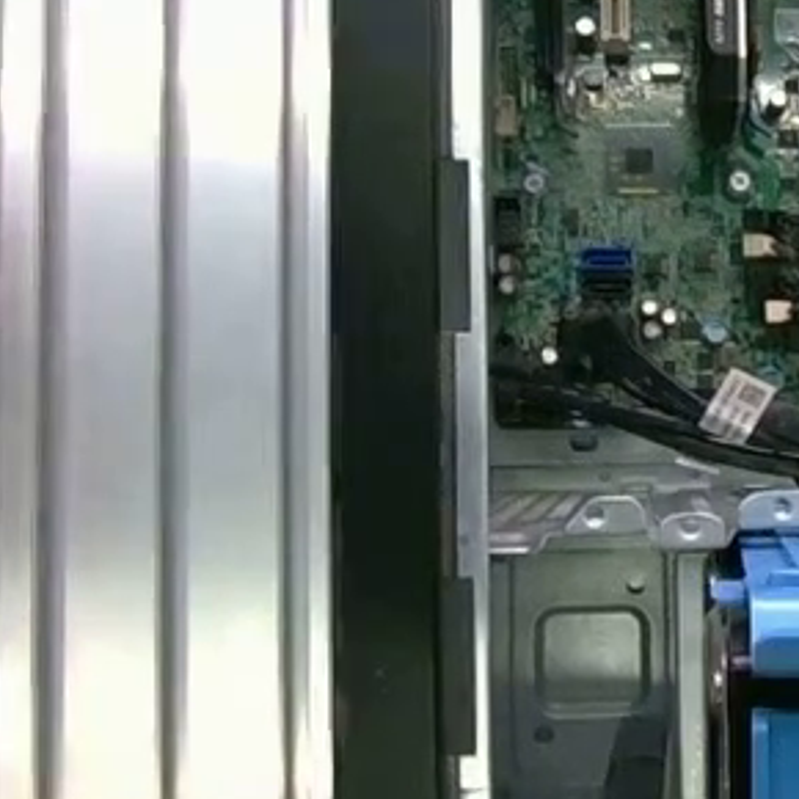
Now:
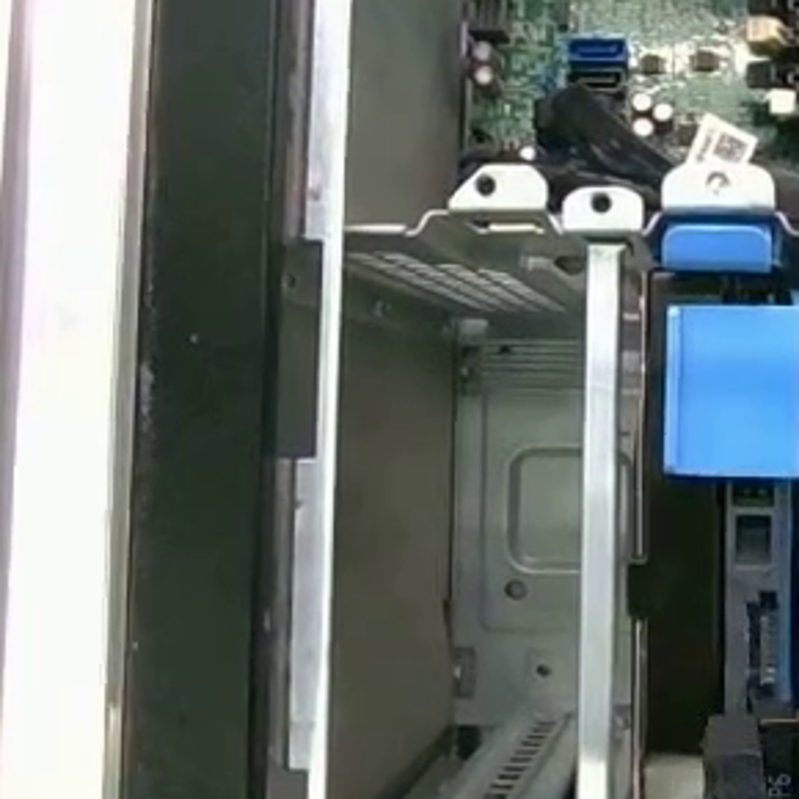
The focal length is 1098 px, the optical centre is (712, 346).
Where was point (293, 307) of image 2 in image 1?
[451, 629]
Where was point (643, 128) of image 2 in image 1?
[652, 330]
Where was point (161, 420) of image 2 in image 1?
[354, 738]
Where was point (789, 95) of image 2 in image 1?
[783, 304]
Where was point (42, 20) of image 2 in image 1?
[72, 218]
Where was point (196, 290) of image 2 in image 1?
[379, 631]
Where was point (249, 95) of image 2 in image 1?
[414, 469]
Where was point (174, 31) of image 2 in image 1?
[349, 418]
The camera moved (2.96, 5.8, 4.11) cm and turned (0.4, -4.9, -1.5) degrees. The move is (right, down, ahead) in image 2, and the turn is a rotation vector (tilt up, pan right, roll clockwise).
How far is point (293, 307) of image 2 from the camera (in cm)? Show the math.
In image 1: (451, 629)
Lens distortion: small
With the camera's turn undone = (451, 629) rotated by (-0.4, 4.9, 1.5) degrees = (541, 627)
Disparity in y = 627 - 307 = 320 px
Pixels from centre = 627 - 346 = 281 px
Depth = (focal length × move down - pixels from centre × move ahead) / disparity = (1098 × 5.8 - 281 × 4.11) / 320 = (6368.4 - 1154.91) / 320 = 5213.49 / 320 = 16.3 cm
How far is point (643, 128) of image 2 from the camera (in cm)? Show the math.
In image 1: (652, 330)
Lens distortion: small
With the camera's turn undone = (652, 330) rotated by (-0.4, 4.9, 1.5) degrees = (746, 337)
Disparity in y = 337 - 128 = 209 px
Pixels from centre = 337 - 346 = -9 px
Depth = (focal length × move down - pixels from centre × move ahead) / disparity = (1098 × 5.8 - (-9) × 4.11) / 209 = (6368.4 - (-36.99)) / 209 = 6405.39 / 209 = 30.6 cm
